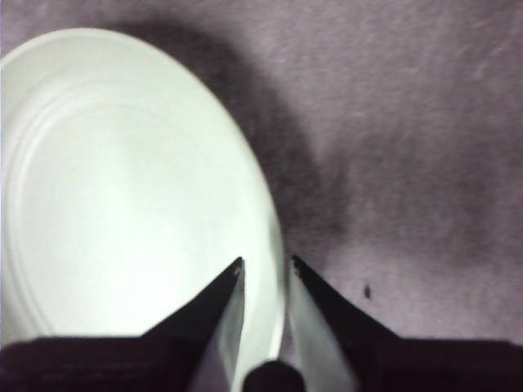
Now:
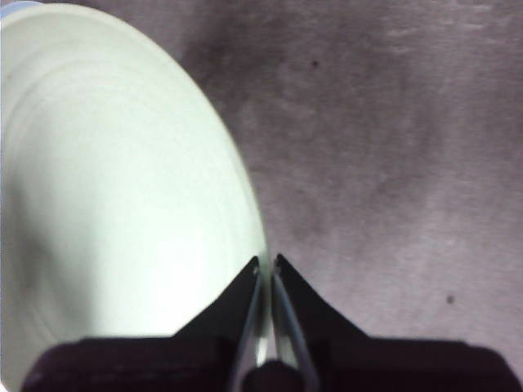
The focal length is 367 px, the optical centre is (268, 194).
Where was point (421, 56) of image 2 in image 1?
out of view
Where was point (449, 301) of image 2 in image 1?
[368, 296]
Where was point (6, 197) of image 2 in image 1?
out of view
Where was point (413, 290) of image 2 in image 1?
hidden
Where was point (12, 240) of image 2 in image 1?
out of view
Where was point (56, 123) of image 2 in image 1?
out of view
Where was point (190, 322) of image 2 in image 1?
on the gripper
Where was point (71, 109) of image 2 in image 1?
out of view
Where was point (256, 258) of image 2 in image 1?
on the gripper
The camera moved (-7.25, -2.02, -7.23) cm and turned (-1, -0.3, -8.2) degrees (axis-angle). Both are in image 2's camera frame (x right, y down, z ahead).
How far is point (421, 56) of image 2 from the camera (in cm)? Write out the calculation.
In image 1: out of view, so can't triangulate
Depth ≈ 21.6 cm
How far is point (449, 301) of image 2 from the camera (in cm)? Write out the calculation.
In image 1: (368, 296)
Lens distortion: small
With the camera's turn undone = (368, 296) rotated by (1, 0.3, 8.2) degrees = (354, 303)
Disparity in x = 354 − 449 = -95 px
Pixels from centre = 354 − 268 = 86 px
Depth = (focal length × move right − pixels from centre × move ahead) ÷ disparity = (367 × (-7.25) − 86 × (-7.23)) ÷ (-95) = (-2660.75 − (-621.78)) ÷ (-95) = -2038.97 ÷ (-95) = 21.5 cm
